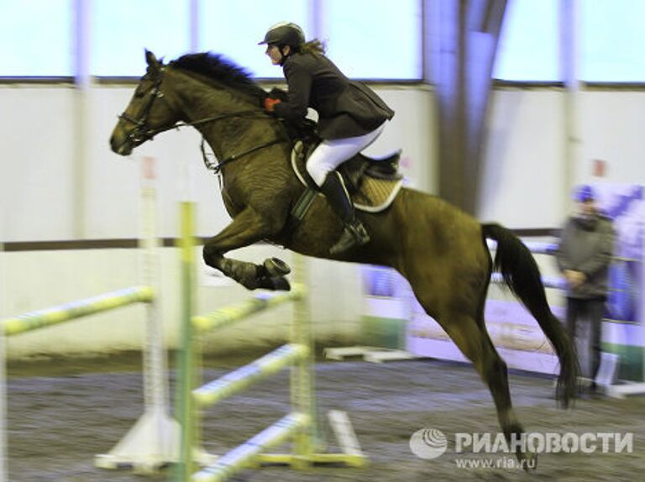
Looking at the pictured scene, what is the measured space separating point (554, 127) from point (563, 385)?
37.3ft

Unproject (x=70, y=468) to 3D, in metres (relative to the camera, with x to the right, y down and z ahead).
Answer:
(-1.27, 1.15, 10.46)

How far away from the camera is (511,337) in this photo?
16187 millimetres

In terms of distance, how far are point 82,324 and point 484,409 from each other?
492 cm

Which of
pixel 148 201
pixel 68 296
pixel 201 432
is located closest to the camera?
pixel 148 201

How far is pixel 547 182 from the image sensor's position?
2181 cm

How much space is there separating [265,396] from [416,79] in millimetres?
6881

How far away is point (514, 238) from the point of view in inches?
424

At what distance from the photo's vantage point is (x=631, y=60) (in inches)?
872

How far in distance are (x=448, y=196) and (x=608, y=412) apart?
6573mm

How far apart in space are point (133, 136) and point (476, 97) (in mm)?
8896

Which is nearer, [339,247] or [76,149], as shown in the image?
[339,247]

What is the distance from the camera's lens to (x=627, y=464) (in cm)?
1050

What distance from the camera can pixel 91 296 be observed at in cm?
1737

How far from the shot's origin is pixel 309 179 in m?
10.5

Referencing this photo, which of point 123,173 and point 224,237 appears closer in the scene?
point 224,237

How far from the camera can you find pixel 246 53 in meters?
20.0

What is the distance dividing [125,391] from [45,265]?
286 centimetres

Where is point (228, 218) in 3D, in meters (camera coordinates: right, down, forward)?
(-0.91, -0.21, 20.03)

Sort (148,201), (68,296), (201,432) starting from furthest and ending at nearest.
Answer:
(68,296)
(201,432)
(148,201)

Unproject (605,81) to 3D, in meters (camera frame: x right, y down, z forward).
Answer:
(2.99, -1.68, 21.98)

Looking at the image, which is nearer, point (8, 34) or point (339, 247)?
point (339, 247)

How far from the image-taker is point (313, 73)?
1030 cm
